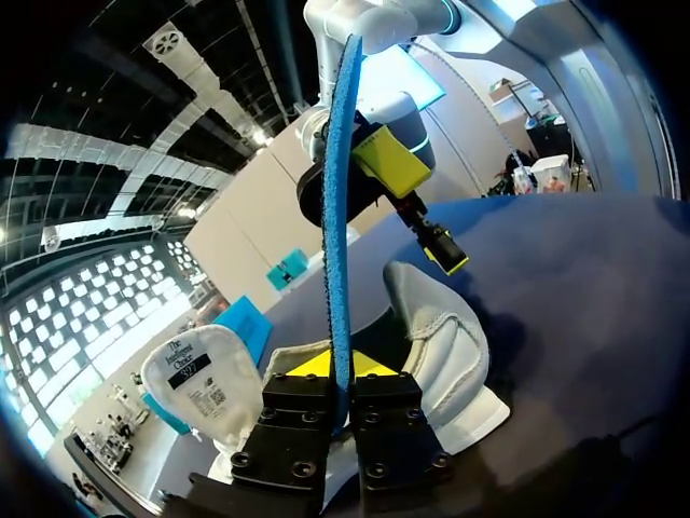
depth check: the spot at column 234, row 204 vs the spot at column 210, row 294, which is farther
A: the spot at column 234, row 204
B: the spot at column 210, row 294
B
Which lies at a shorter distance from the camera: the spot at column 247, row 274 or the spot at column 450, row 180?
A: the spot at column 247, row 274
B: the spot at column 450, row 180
B
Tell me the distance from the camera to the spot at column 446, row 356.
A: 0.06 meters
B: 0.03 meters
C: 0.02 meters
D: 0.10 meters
D
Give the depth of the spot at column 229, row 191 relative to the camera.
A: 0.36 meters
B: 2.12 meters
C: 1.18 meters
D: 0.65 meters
B
